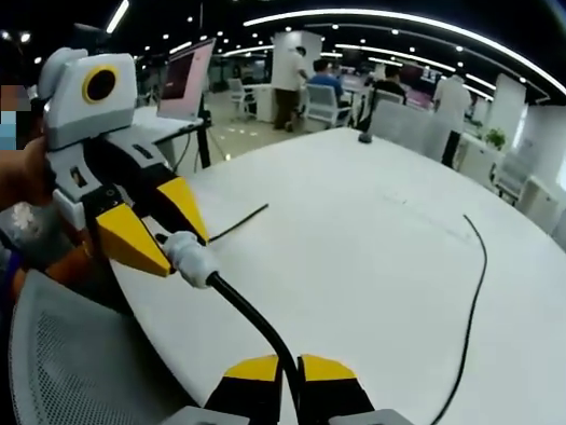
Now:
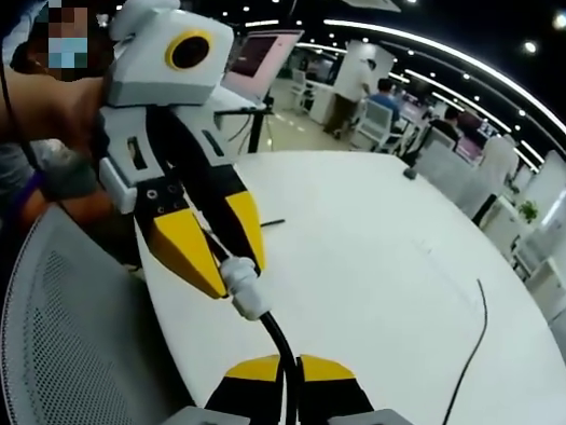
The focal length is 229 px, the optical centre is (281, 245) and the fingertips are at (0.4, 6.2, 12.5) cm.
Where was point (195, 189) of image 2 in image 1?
[133, 190]
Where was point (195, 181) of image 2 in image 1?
[131, 184]
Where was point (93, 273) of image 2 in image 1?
[84, 322]
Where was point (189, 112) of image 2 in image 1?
[119, 135]
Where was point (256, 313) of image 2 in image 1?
[201, 275]
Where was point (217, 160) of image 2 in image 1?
[146, 162]
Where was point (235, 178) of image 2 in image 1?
[165, 171]
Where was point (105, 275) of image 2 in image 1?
[97, 321]
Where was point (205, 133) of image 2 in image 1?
[135, 146]
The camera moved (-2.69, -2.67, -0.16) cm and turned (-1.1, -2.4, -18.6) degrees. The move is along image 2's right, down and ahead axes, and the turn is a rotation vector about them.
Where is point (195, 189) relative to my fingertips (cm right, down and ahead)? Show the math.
Same point in image 1: (133, 190)
Lens distortion: too large to triangulate
Depth by eye ≈ 13.2 cm
Right of the camera ≈ -5.3 cm
Down from the camera ≈ -3.5 cm
From the fingertips = (right, down, depth) − fingertips = (-5.3, -3.5, 13.2) − (0.4, 6.2, 12.5) = (-5.7, -9.7, 0.7) cm
Is that point where the fingertips would close? no
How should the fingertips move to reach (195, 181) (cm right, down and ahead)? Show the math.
Same point in image 1: (131, 184)
Lens distortion: too large to triangulate
Depth by eye ≈ 13.1 cm
Right of the camera ≈ -5.3 cm
Down from the camera ≈ -3.9 cm
From the fingertips = (right, down, depth) − fingertips = (-5.3, -3.9, 13.1) − (0.4, 6.2, 12.5) = (-5.7, -10.1, 0.6) cm
Is that point where the fingertips would close? no
